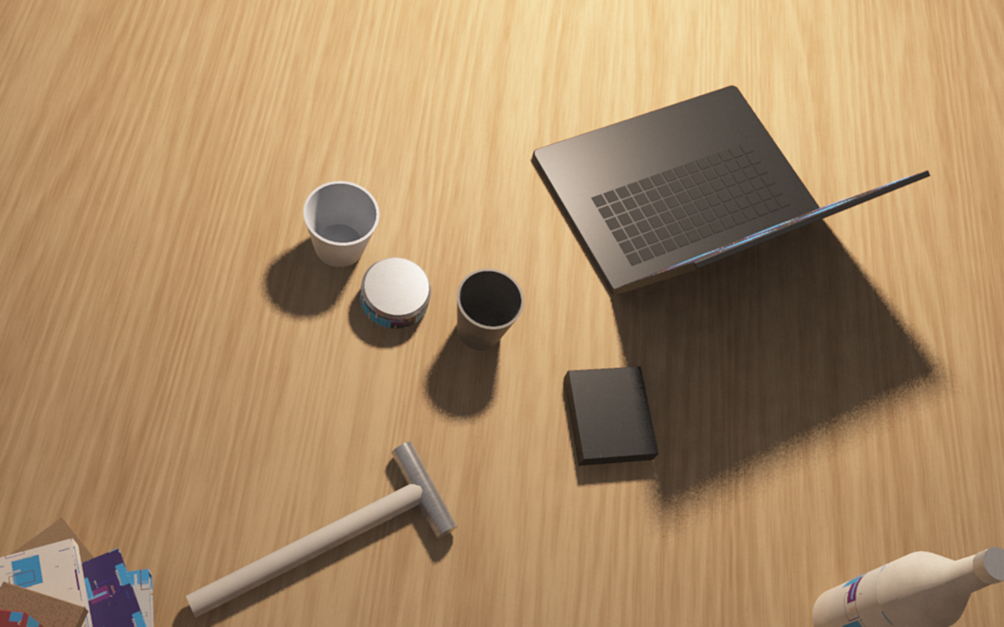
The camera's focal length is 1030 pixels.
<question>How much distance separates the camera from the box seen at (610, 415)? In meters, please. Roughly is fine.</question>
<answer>1.2</answer>
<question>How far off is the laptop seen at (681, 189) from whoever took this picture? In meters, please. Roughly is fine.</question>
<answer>1.4</answer>
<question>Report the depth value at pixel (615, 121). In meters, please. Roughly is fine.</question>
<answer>1.5</answer>
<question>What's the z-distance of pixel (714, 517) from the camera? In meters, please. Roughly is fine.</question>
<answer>1.2</answer>
